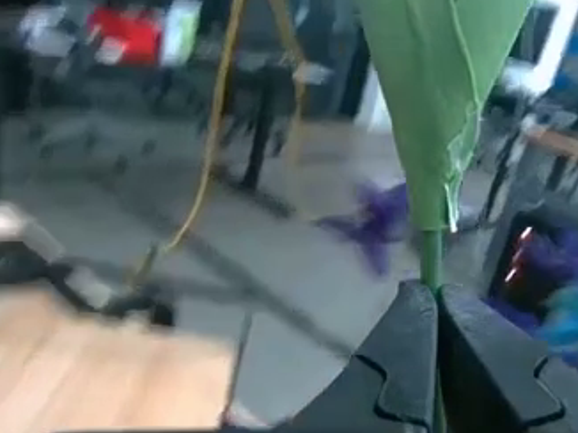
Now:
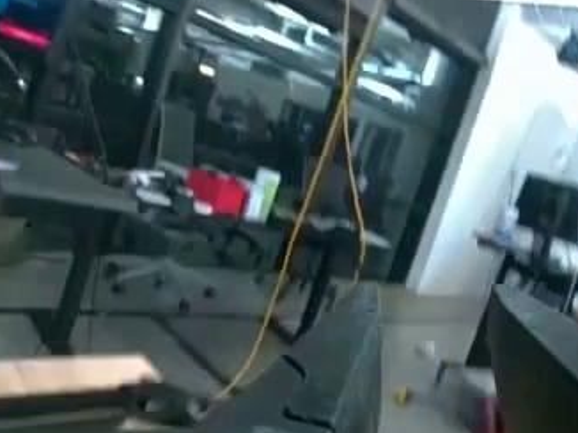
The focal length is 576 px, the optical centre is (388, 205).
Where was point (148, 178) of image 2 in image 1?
[43, 24]
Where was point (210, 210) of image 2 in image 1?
[119, 55]
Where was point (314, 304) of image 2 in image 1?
[259, 148]
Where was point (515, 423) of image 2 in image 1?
on the gripper
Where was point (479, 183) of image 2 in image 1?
hidden
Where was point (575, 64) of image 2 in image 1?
out of view
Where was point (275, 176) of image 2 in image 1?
[192, 10]
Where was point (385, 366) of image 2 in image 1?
[339, 203]
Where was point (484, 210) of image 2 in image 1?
hidden
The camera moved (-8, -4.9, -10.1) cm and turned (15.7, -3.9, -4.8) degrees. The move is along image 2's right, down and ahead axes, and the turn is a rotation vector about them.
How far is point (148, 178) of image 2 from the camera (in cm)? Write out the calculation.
In image 1: (43, 24)
Lens distortion: small
Corrected for the turn = (43, 24) rotated by (-15.7, 3.9, 4.8) degrees = (118, 167)
Shift in x = 118 - 148 = -30 px
Pixels from centre = 118 - 388 = -270 px
Depth = (focal length × move right - pixels from centre × move ahead) / shift = (576 × (-8) - (-270) × (-10.1)) / (-30) = (-4608 - 2727) / (-30) = -7335 / (-30) = 244.5 cm
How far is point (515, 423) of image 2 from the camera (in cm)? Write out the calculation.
In image 1: it moves with the camera, so can't triangulate
Depth ≈ 8.9 cm
